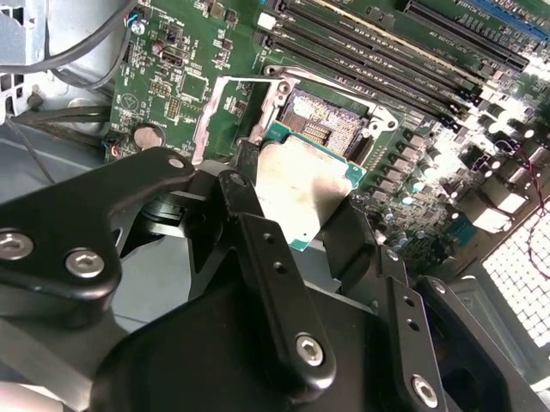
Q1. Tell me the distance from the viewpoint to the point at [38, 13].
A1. ~14.3 centimeters

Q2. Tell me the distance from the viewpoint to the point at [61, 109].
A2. ~25.1 centimeters

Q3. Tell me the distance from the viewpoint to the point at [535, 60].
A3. ~21.8 centimeters

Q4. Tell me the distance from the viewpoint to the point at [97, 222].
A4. ~7.2 centimeters

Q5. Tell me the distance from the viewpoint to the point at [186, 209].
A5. ~10.7 centimeters

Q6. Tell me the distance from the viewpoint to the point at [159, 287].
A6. ~20.7 centimeters

